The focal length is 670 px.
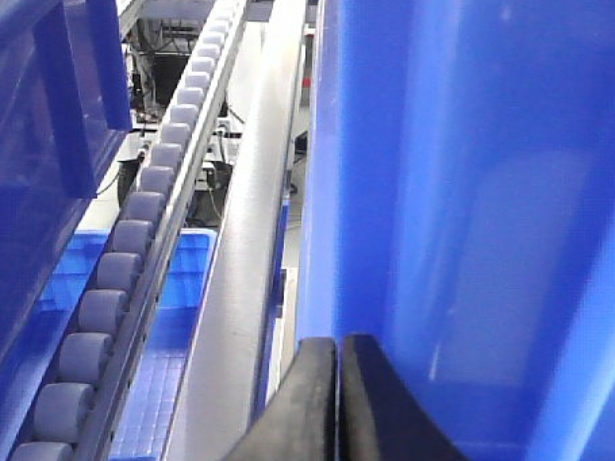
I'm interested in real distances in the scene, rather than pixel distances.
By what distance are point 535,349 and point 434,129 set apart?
0.05m

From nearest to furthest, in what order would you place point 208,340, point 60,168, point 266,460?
point 266,460
point 208,340
point 60,168

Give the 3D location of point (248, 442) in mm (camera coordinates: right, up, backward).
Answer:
(-7, -26, -83)

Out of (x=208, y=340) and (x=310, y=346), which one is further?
(x=208, y=340)

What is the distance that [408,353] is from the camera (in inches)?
4.86

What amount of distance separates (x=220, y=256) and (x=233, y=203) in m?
0.06

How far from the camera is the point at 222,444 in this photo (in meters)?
0.29

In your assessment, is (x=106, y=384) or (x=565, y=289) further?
(x=106, y=384)

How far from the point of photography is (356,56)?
0.10 m

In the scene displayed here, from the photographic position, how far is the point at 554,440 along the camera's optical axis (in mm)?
124

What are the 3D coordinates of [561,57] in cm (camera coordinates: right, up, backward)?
(3.3, 2.3, -8.7)

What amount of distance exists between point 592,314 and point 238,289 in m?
0.28

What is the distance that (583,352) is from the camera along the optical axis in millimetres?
111

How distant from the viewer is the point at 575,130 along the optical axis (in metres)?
0.09

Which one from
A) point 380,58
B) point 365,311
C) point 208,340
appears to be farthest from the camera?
point 208,340

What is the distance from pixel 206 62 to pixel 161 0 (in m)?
0.40

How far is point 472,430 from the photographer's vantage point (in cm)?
13.2

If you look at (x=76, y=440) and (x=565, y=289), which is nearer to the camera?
(x=565, y=289)

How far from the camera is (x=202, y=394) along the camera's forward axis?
1.029 ft

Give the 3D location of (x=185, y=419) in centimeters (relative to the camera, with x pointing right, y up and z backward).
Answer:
(-5.4, -8.4, -30.2)

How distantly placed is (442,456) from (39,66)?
367 millimetres

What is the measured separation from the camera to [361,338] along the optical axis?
0.374 feet
